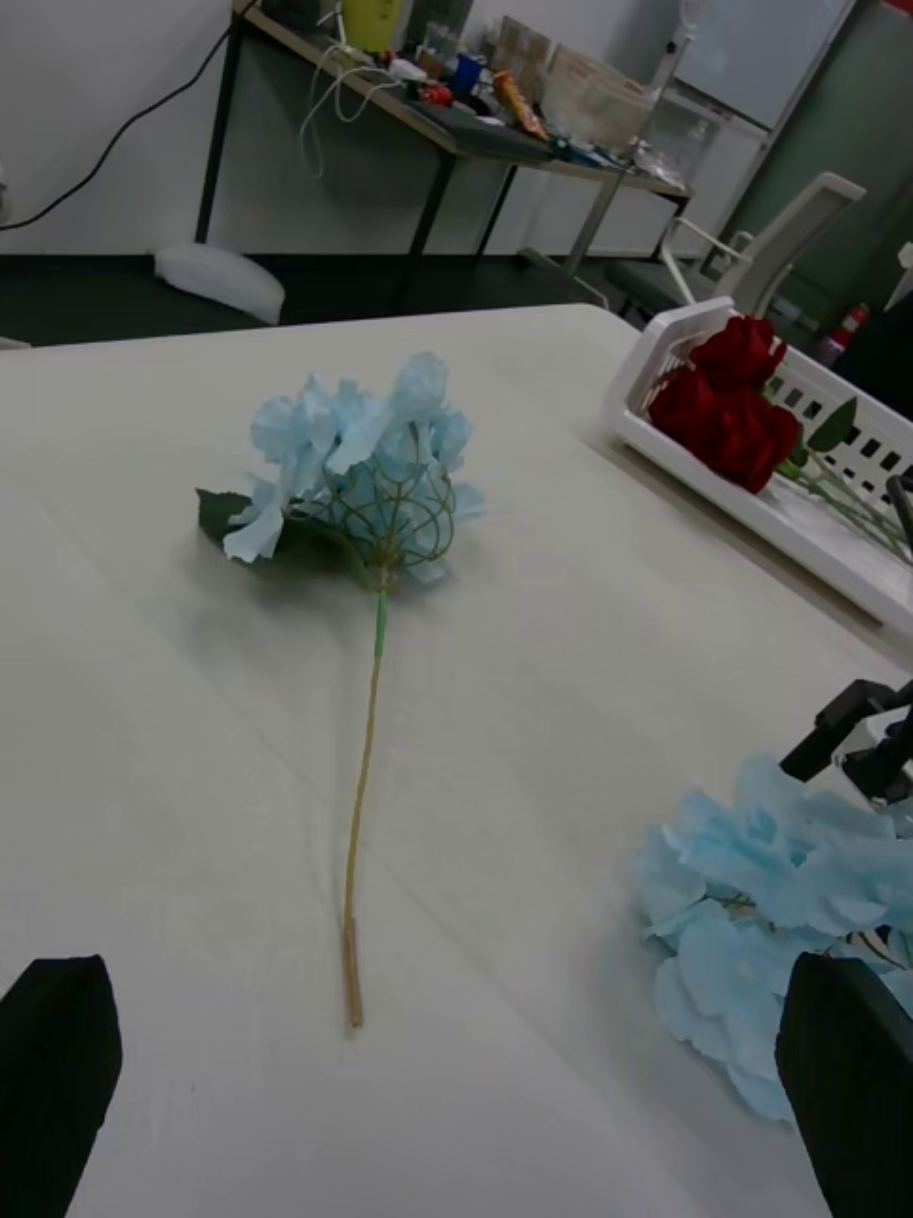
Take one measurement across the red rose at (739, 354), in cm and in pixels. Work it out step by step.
True span ≈ 6.7 cm
Edge pixels: (721, 332), (763, 384)
Span in the image = √((763 − 721)² + (384 − 332)²) = 67 px
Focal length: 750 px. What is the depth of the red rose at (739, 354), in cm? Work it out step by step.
Depth = focal length × true span / span in the image = 750 × 6.7 / 67 = 75.0 cm
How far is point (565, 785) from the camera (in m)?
0.385
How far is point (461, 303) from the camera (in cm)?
306.0
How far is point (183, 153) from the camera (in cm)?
205.3
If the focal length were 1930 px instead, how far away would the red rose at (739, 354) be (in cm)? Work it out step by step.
Depth = focal length × true span / span in the image = 1930 × 6.7 / 67 = 193.0 cm
